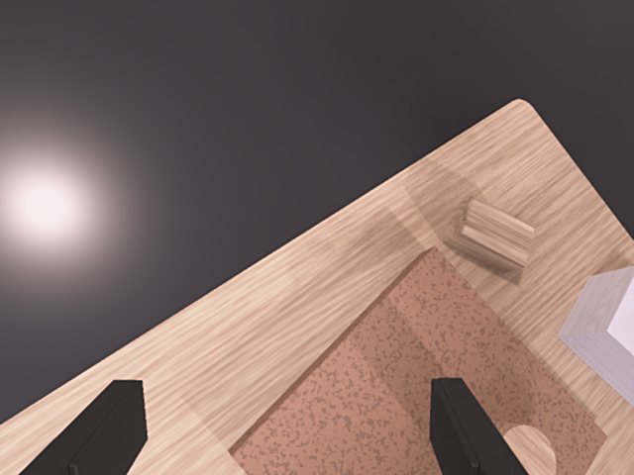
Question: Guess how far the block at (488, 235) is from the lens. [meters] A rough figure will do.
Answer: around 0.39 m

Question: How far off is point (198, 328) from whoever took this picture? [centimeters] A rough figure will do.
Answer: around 34 cm

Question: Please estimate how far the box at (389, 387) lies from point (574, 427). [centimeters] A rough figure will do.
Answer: around 16 cm

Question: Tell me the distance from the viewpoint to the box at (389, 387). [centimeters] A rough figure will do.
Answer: around 34 cm

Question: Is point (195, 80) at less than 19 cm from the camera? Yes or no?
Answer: no

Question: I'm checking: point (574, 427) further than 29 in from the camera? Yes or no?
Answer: no

